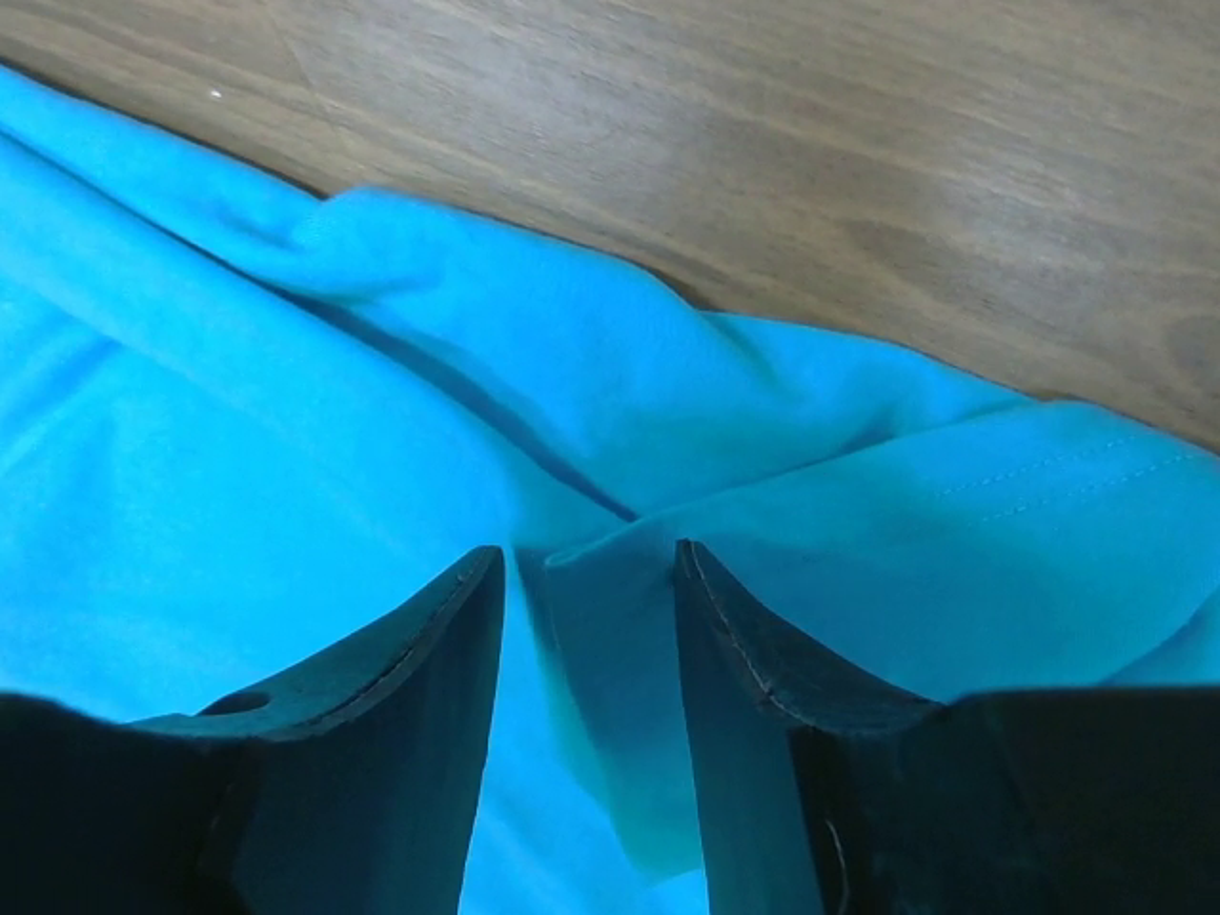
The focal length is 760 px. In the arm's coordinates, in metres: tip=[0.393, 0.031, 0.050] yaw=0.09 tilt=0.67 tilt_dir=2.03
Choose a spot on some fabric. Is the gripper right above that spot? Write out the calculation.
Fabric: pixel (281, 399)
Where the gripper would land: (605, 539)
Error right in the picture ≈ -0.079 m
Error up in the picture ≈ 0.027 m
Picture right, in the arm's axes = (cos(yaw), sin(yaw)) = (cos(0.09), sin(0.09)) = (0.996, 0.090)
Picture up, in the arm's axes = (-sin(yaw), cos(yaw)) = (-0.090, 0.996)
Move = error right · picture right + error up · picture up = -0.079 · (0.996, 0.090) + 0.027 · (-0.090, 0.996) = (-0.081, 0.020) m
Target = tip + move = (0.393, 0.031) + (-0.081, 0.020) = (0.312, 0.051) m
Length of the move = √((-0.081)² + 0.020²) = 0.083 m
Lined up (within 0.02 m)? 0.083 ≥ 0.02, so no
